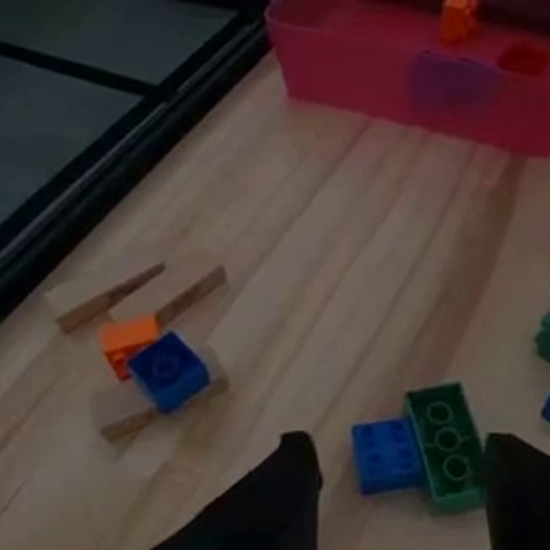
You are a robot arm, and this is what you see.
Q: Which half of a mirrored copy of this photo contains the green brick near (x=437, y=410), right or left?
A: Left.
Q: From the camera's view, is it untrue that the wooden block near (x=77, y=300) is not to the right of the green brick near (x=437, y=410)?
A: No.
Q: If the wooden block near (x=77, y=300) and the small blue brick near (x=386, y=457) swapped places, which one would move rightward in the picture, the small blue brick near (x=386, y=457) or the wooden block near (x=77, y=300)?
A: The wooden block.
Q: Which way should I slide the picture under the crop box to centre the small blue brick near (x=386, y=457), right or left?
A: Left.
